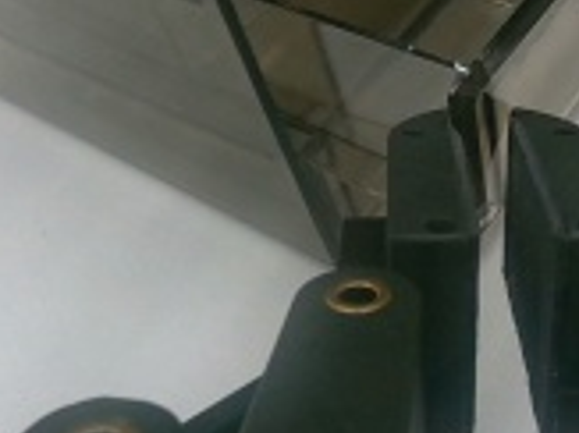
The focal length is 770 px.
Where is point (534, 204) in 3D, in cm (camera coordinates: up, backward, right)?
(0.1, -8.5, 2.8)

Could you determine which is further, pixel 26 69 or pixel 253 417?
pixel 26 69

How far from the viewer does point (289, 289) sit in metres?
0.162

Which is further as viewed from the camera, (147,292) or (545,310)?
(147,292)

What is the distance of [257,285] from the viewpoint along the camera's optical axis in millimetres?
165

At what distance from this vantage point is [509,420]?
0.437 ft

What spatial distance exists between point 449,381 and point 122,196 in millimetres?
124

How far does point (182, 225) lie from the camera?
180 mm

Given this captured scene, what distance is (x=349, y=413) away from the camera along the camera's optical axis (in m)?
0.061

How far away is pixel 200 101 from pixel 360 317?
0.207ft

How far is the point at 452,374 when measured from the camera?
8.2cm

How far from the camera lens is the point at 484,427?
134 mm

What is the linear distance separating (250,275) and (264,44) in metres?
0.072

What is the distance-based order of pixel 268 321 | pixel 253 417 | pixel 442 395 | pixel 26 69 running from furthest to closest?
1. pixel 26 69
2. pixel 268 321
3. pixel 442 395
4. pixel 253 417

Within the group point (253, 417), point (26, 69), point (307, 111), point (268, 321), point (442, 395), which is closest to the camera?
point (253, 417)

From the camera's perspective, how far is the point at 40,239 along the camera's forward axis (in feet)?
0.622

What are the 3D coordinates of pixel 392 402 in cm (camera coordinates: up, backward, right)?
(-1.5, -6.2, 0.8)

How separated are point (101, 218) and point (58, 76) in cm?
3.4

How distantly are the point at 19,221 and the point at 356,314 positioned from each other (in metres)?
0.140

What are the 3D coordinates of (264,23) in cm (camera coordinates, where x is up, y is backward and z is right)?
(2.5, -10.2, -0.3)

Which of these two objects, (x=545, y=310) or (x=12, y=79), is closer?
(x=545, y=310)

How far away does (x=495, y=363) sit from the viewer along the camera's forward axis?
0.439 ft
